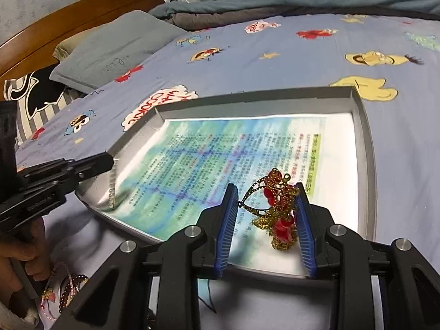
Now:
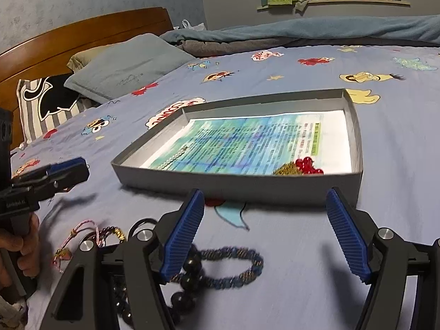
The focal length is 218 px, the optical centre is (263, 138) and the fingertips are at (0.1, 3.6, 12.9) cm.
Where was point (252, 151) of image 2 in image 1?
[229, 179]
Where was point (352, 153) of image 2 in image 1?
[361, 193]
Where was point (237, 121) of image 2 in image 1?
[216, 124]
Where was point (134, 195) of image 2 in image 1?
[102, 230]
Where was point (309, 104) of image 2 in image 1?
[306, 105]
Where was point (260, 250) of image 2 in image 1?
out of view
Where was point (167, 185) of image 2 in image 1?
[128, 227]
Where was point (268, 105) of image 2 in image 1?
[254, 104]
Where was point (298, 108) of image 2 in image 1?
[292, 109]
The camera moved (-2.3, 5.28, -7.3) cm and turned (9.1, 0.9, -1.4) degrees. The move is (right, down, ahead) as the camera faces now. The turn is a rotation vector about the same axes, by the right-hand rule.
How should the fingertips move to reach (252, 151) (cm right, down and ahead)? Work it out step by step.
Match in image 1: (229, 179)
Lens distortion: small
With the camera's turn undone = (229, 179) rotated by (-9.1, -0.9, 1.4) degrees = (222, 215)
Parallax in y = 215 - 151 = 64 px
Pixels from centre = 215 - 138 = 77 px
Depth = (focal length × move down - pixels from centre × move ahead) / parallax = (218 × 5.28 - 77 × (-7.3)) / 64 = (1151.04 - (-562.1)) / 64 = 1713.14 / 64 = 26.8 cm
Right of the camera = (x - centre x) × depth / focal length = (252 - 263) × 26.8 / 218 = -1.4 cm
Down from the camera = (y - centre y) × depth / focal length = (151 - 138) × 26.8 / 218 = 1.6 cm
From the fingertips = (right, down, depth) - fingertips = (-1.4, 1.6, 26.8) - (0.1, 3.6, 12.9) = (-1.5, -2.0, 13.9) cm
Between the fingers? no
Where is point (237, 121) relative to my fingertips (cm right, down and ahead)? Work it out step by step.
Match in image 1: (216, 124)
Lens distortion: small
With the camera's turn undone = (216, 124) rotated by (-9.1, -0.9, 1.4) degrees = (212, 158)
Parallax in y = 158 - 121 = 37 px
Pixels from centre = 158 - 138 = 20 px
Depth = (focal length × move down - pixels from centre × move ahead) / parallax = (218 × 5.28 - 20 × (-7.3)) / 37 = (1151.04 - (-146)) / 37 = 1297.04 / 37 = 35.1 cm
Right of the camera = (x - centre x) × depth / focal length = (237 - 263) × 35.1 / 218 = -4.2 cm
Down from the camera = (y - centre y) × depth / focal length = (121 - 138) × 35.1 / 218 = -2.7 cm
From the fingertips = (right, down, depth) - fingertips = (-4.2, -2.7, 35.1) - (0.1, 3.6, 12.9) = (-4.3, -6.3, 22.2) cm
Between the fingers? no
